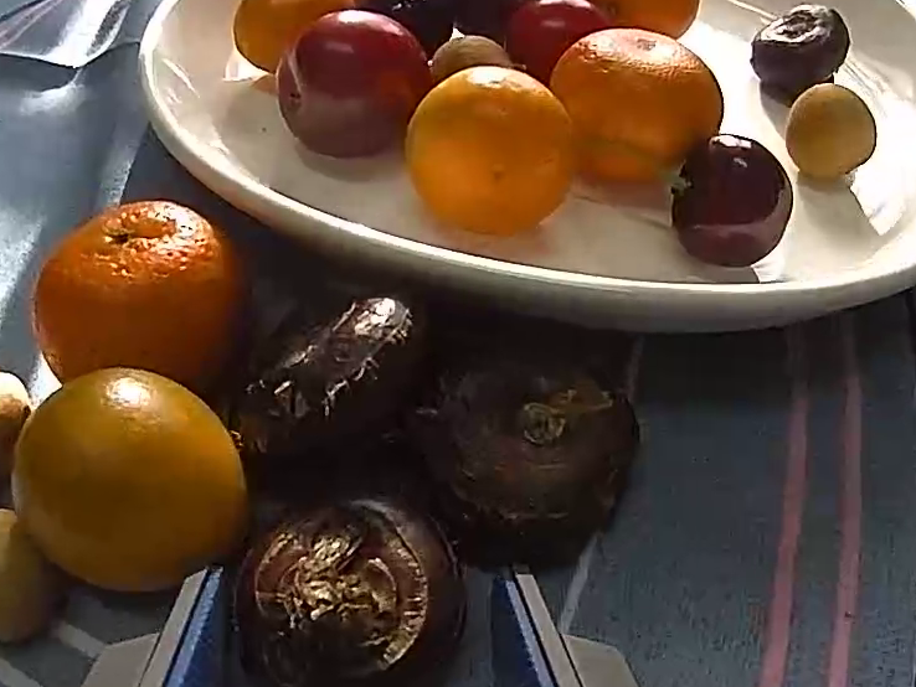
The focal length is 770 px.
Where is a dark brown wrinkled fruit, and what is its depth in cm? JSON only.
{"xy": [350, 610], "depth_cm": 10.8}
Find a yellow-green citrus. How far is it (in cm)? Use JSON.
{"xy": [127, 480], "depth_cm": 11.4}
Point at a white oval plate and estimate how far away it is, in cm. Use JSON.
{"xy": [906, 213], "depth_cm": 15.6}
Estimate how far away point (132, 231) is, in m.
0.142
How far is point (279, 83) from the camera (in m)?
0.185
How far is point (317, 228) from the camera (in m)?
0.138
